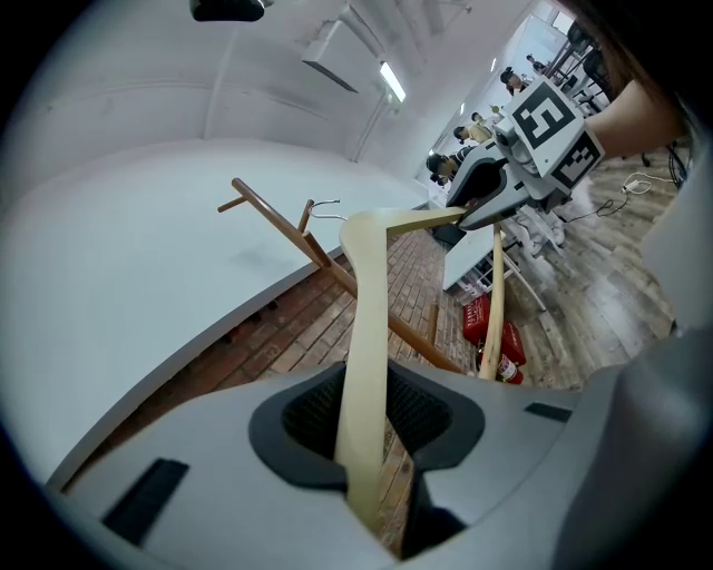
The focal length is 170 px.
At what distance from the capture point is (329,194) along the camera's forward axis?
1.083 m

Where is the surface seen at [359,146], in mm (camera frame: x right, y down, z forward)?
(29, -2660, 2721)

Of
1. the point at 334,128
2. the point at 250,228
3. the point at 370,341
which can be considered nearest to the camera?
the point at 370,341

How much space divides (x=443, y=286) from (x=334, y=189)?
3.813 ft

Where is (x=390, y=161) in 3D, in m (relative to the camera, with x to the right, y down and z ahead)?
(0.823, -3.069, 3.654)

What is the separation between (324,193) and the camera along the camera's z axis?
1060 mm

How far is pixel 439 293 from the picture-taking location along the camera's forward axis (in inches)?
46.93

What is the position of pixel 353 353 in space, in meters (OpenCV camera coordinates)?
(-0.002, 0.039, 0.090)

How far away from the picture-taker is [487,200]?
157 mm

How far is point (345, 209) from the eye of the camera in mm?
1026

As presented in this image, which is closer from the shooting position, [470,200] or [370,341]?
[370,341]

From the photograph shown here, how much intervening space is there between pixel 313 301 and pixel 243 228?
385 mm

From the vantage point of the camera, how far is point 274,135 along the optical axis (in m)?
1.500

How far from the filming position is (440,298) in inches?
45.19

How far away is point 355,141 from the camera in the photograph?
271.2 cm

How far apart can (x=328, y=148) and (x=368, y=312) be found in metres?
3.263

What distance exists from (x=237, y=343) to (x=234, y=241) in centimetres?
33.1

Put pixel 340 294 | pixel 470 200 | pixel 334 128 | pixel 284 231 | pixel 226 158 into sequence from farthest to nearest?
pixel 334 128 > pixel 226 158 > pixel 340 294 > pixel 284 231 > pixel 470 200

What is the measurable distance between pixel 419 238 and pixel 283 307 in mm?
1684

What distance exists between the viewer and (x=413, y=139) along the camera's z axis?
3381 mm

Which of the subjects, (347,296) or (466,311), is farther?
(466,311)

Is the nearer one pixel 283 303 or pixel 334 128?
pixel 283 303

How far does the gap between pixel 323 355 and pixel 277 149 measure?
1987 mm
